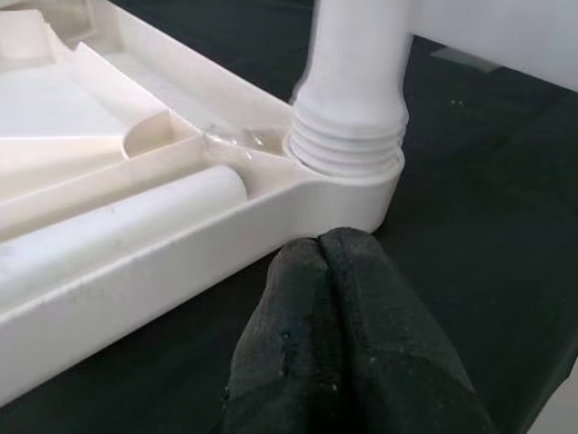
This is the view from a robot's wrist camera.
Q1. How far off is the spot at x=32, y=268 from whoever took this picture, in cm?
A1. 16.1 centimetres

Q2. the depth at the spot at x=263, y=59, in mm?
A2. 396 millimetres

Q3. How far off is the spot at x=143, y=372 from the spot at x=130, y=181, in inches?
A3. 3.3 inches

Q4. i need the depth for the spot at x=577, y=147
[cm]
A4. 33.0 centimetres

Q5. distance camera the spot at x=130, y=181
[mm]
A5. 205 millimetres

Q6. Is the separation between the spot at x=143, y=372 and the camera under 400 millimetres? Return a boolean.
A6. True

